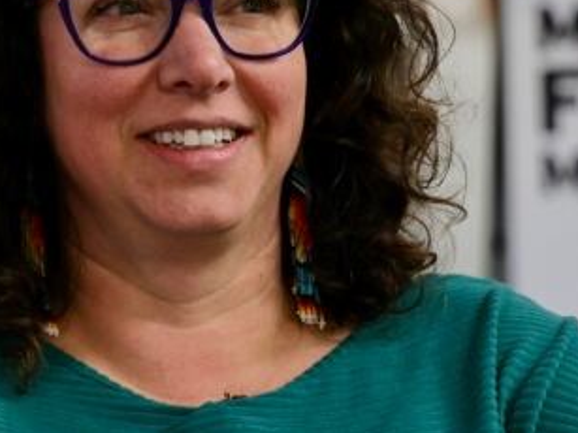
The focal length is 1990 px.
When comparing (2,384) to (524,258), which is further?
(524,258)

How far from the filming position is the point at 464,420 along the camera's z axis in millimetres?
1418

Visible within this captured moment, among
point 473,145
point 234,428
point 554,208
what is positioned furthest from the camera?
point 473,145

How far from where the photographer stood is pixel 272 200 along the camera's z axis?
1522mm

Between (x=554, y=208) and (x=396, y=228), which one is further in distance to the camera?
(x=554, y=208)

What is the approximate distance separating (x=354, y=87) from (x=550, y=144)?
1.98 m

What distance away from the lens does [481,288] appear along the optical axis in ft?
4.97

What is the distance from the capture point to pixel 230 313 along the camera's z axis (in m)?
1.50

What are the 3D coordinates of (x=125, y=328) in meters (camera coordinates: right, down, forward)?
(-0.12, 0.08, 1.48)

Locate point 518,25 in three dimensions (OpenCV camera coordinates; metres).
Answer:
(0.41, -0.34, 3.52)

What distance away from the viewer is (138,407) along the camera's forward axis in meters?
1.40

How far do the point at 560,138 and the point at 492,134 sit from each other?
162 millimetres

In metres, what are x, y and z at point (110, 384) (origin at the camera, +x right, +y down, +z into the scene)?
(-0.13, 0.12, 1.42)

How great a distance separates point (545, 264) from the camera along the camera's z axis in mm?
3493

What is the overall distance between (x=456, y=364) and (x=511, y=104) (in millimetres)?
2091

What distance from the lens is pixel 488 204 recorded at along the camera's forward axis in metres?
3.84

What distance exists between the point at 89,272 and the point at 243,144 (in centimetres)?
17

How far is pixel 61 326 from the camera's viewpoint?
58.6 inches

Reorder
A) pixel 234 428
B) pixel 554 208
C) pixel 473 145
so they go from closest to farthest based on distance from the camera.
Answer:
pixel 234 428 < pixel 554 208 < pixel 473 145

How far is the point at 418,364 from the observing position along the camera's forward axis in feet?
4.77

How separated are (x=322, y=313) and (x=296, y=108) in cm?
17

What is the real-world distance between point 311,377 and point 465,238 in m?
3.40

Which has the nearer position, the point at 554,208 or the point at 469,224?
the point at 554,208
